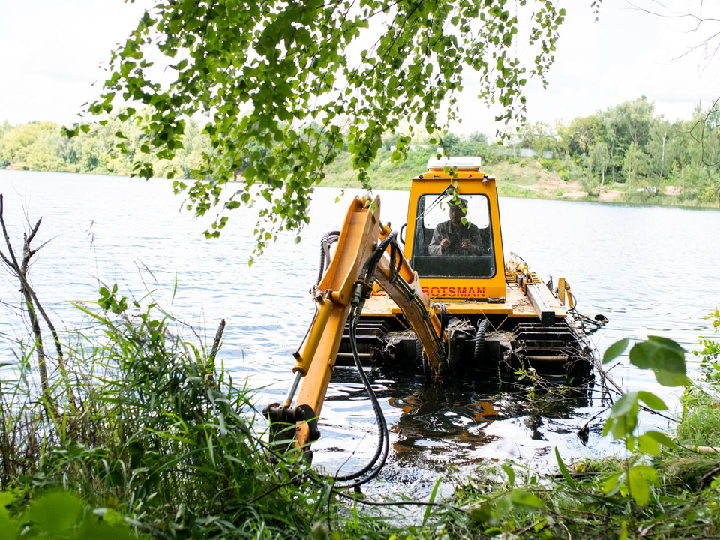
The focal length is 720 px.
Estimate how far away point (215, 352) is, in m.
3.688
